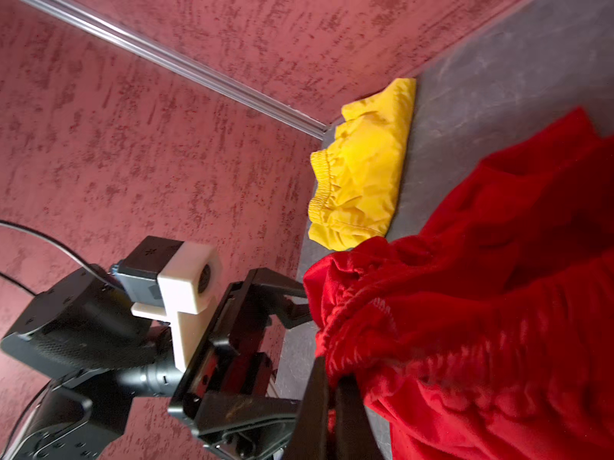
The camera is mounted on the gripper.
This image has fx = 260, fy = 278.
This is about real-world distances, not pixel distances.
Input: Distance between the point at x=73, y=79 and the point at x=231, y=27 please
Output: 14.9 inches
Input: Distance between the point at x=395, y=191 and the point at x=304, y=102 please
Output: 17.1 inches
Input: Distance between the point at x=303, y=41 and the point at x=78, y=72 please
Output: 20.0 inches
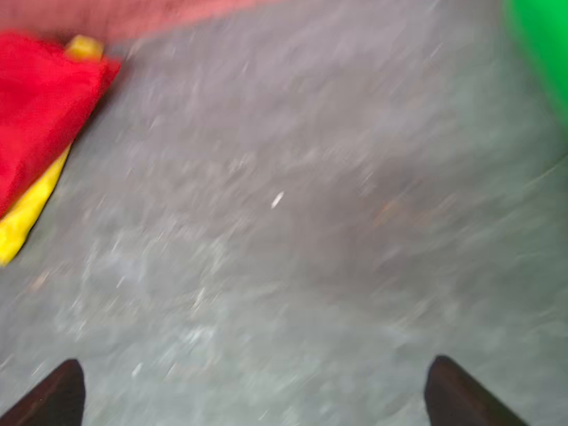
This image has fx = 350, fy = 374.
Input: Distance between the point at x=386, y=358 and the point at x=401, y=46 please
Output: 10.9 inches
Input: Distance between the point at x=106, y=124 and the point at x=496, y=114 please
Output: 17.1 inches
Input: Distance between the point at x=48, y=39 and the point at x=292, y=28 please
Output: 17.4 inches
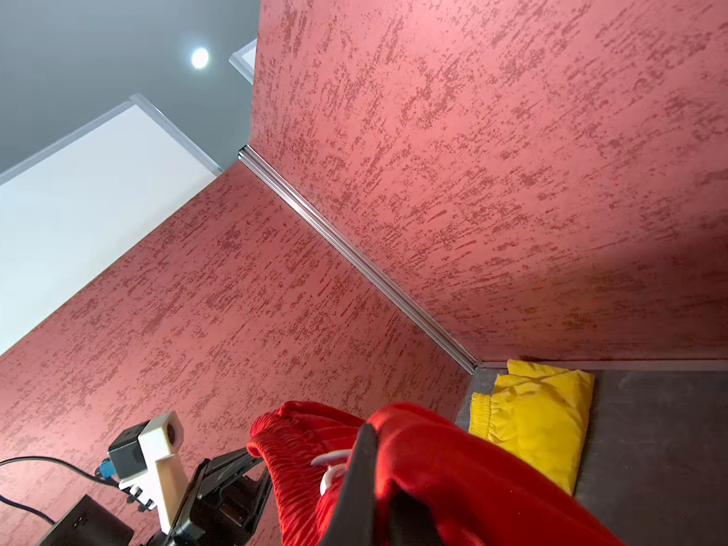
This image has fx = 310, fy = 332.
Input: Distance between the point at x=514, y=86 and the point at x=451, y=391 please
Output: 33.5 inches
Input: Distance between the point at x=360, y=251 and the point at x=71, y=307 please
Output: 26.7 inches
Input: Distance between the point at x=52, y=504 and the point at x=90, y=152 please
Output: 28.0 inches
